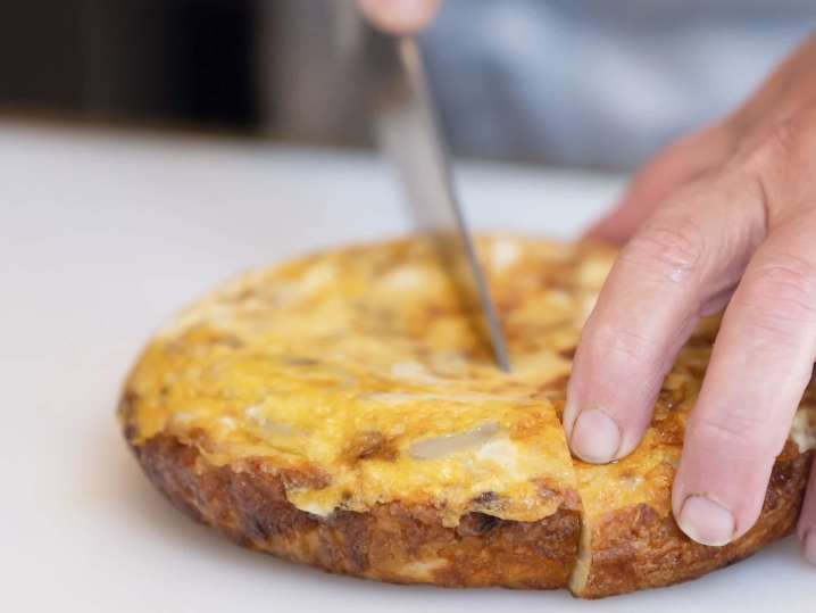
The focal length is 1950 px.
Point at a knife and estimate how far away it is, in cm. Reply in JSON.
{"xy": [425, 162], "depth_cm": 54.1}
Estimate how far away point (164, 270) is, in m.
0.626
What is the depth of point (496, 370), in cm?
46.1
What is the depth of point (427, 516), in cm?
41.2
